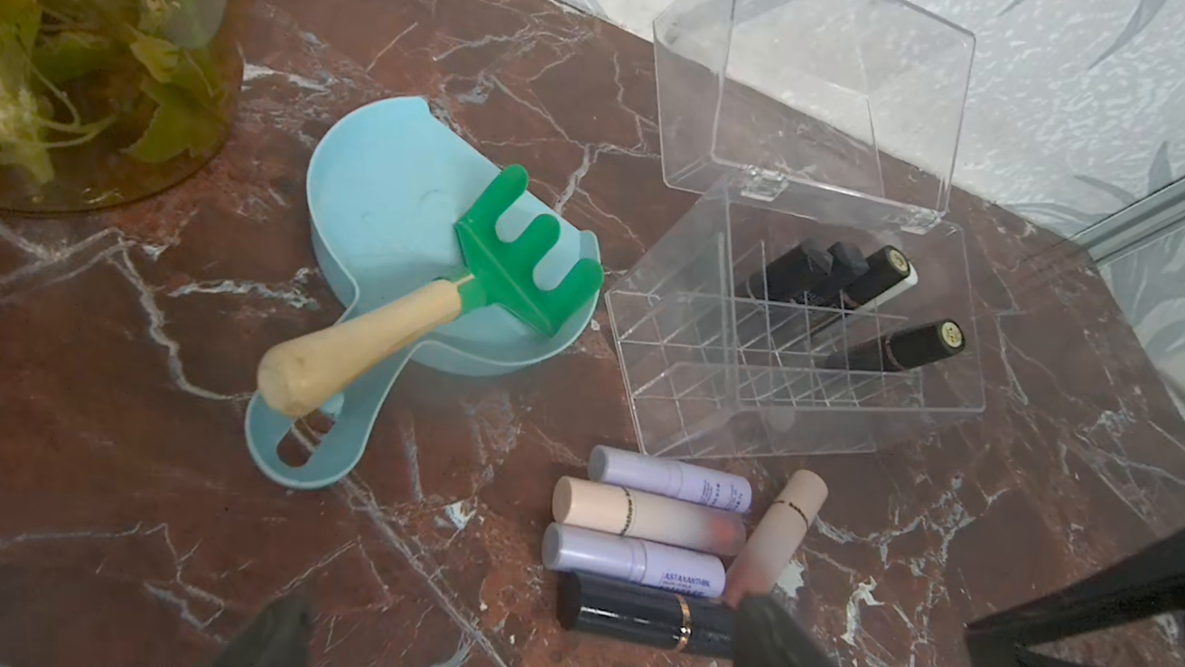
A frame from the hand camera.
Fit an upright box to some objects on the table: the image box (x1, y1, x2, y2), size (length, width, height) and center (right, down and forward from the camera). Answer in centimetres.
1. pink lip gloss tube: [588, 446, 751, 514]; [8.2, 1.4, 1.7]; [3.4, 6.4, 29.6] cm

